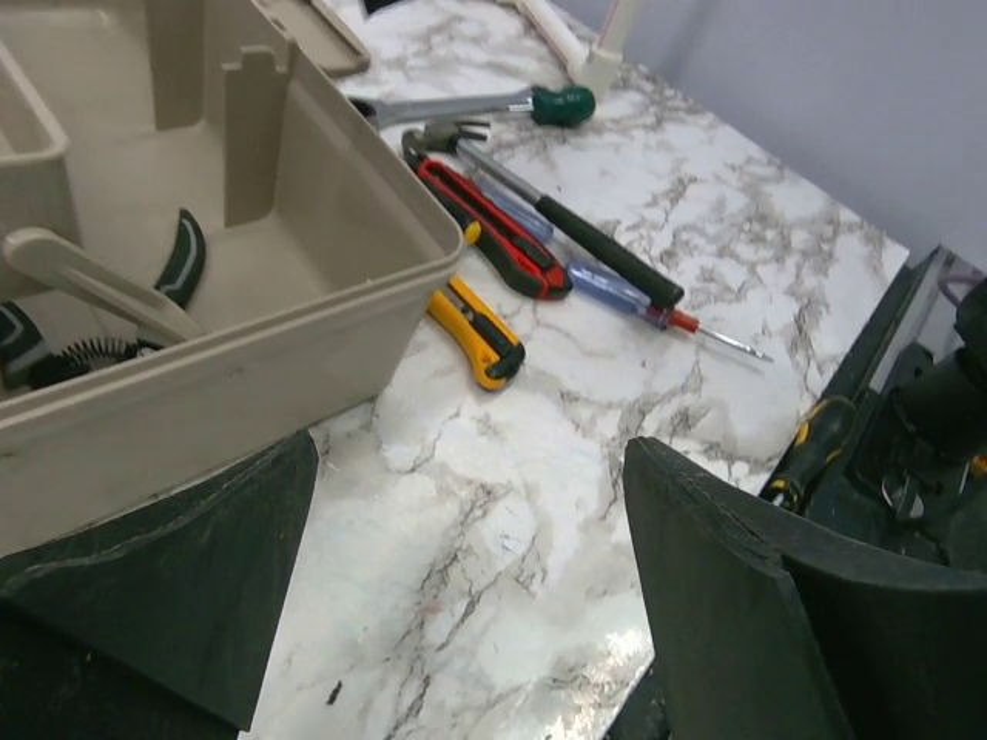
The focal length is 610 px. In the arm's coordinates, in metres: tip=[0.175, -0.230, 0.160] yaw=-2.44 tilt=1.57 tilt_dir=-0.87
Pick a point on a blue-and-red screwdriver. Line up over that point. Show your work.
Blue-and-red screwdriver: pixel (594, 281)
Spot straight below the gripper: (385, 632)
Gap right in the picture ≈ 0.115 m
Gap up in the picture ≈ 0.242 m
Picture right, in the arm's axes = (cos(yaw), sin(yaw)) = (cos(-2.44), sin(-2.44)) = (-0.764, -0.645)
Picture up, in the arm's axes = (-sin(yaw), cos(yaw)) = (0.645, -0.764)
Move = gap right * picture right + gap up * picture up = 0.115 * (-0.764, -0.645) + 0.242 * (0.645, -0.764) = (0.068, -0.259) m
Goal = tip + move = (0.175, -0.230) + (0.068, -0.259) = (0.243, -0.489) m
Distance to move = sqrt(0.068^2 + (-0.259)^2) = 0.268 m
Lined up before the move (within 0.02 m)? 0.268 >= 0.02, so no
